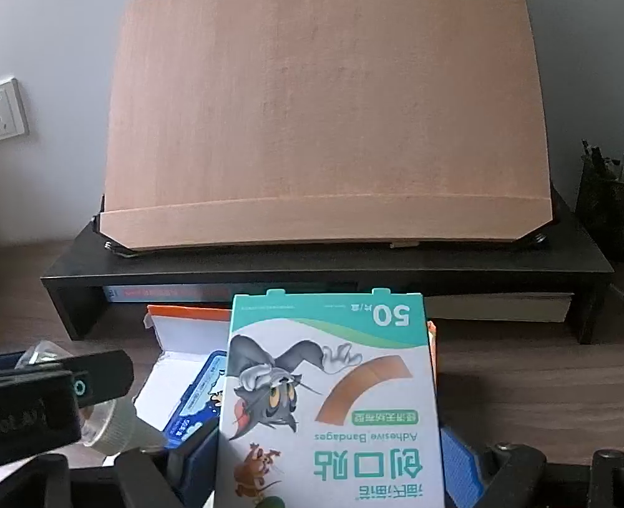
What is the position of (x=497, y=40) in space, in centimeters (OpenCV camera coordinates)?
(16.0, -19.4, 35.8)

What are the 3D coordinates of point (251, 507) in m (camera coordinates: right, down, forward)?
(-0.017, 0.065, 0.108)

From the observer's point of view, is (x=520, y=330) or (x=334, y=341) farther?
(x=520, y=330)

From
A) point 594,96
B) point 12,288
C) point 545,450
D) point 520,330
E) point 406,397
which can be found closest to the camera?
point 406,397

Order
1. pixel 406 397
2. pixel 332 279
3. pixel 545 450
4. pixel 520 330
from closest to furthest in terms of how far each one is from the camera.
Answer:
pixel 406 397 → pixel 545 450 → pixel 332 279 → pixel 520 330

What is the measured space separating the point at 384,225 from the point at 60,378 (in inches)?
11.00

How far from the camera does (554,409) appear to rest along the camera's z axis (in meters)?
0.298

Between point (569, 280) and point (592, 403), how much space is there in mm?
98

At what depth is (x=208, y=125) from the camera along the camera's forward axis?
1.276 ft

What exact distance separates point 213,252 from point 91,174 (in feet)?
1.002

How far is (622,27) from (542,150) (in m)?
0.237

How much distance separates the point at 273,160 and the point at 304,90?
0.067 metres

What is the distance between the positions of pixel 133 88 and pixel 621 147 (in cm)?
54.5

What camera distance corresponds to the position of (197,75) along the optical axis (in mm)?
393

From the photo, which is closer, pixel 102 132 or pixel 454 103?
pixel 454 103

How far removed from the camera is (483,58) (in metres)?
0.359

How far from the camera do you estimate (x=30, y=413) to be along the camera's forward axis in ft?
0.303

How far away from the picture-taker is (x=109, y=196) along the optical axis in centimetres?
40.0

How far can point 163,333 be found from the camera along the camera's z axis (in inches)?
14.78

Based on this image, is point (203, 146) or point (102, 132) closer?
point (203, 146)

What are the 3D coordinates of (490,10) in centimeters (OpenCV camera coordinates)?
(15.7, -22.7, 35.9)

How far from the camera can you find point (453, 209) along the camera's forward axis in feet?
1.130

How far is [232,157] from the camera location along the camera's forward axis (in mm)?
385
